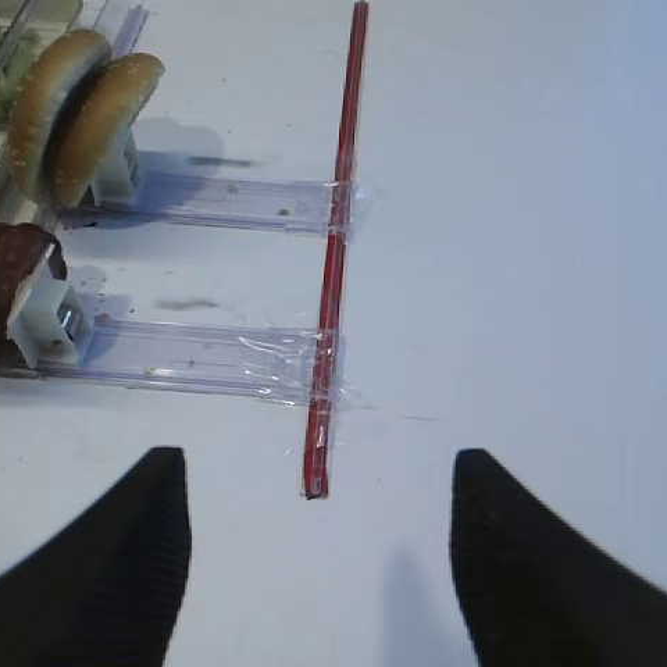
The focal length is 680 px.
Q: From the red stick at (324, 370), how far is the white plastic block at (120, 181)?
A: 15.7 cm
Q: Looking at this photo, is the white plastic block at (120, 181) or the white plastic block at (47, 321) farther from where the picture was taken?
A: the white plastic block at (120, 181)
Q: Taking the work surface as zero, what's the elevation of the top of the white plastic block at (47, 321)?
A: 5.4 cm
